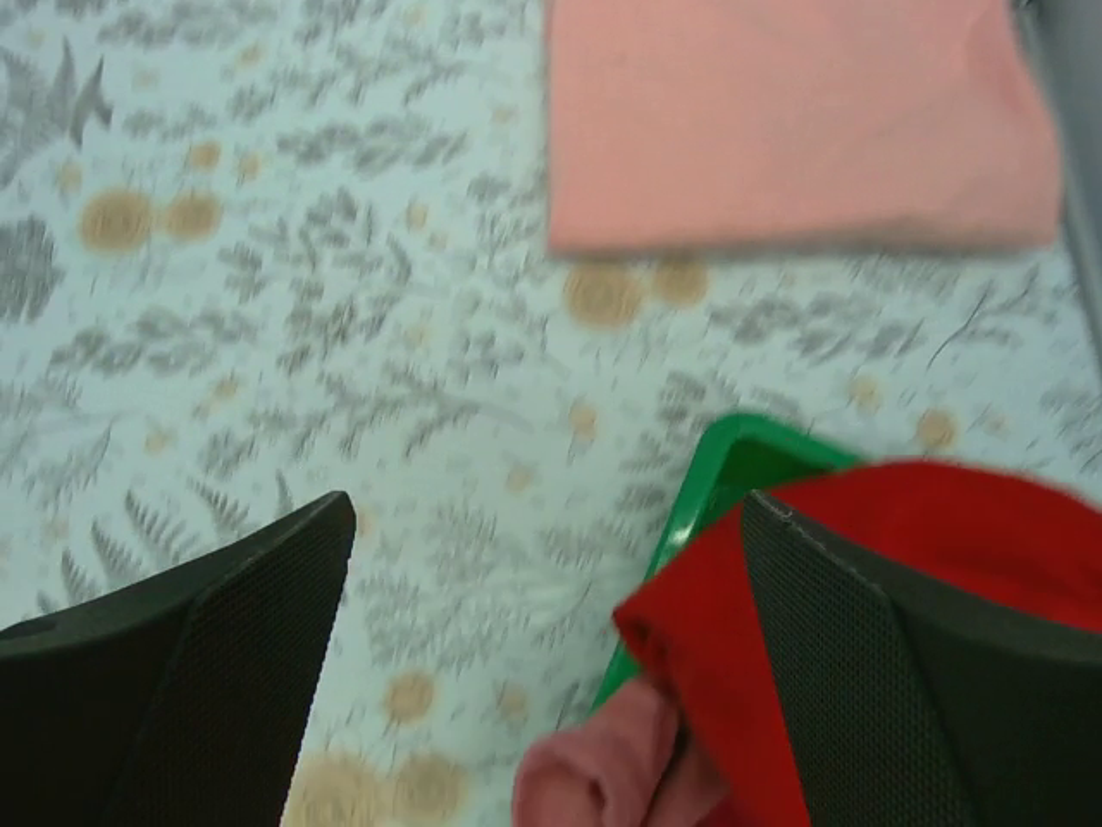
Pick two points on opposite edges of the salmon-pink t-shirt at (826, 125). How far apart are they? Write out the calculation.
Real size ≈ 24.4 cm
Opposite edges: (550, 125), (1052, 125)
Size in pixels = 1052 - 550 = 502 px
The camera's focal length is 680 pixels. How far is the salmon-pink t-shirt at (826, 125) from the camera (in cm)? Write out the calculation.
Distance from the camera = focal length · real size / size in pixels = 680 · 24.4 / 502 = 33.1 cm
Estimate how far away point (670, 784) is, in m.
0.23
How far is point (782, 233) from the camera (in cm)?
32.8
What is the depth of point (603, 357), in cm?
33.6
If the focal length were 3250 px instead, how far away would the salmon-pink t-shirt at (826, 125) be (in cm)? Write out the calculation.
Distance from the camera = focal length · real size / size in pixels = 3250 · 24.4 / 502 = 158.0 cm
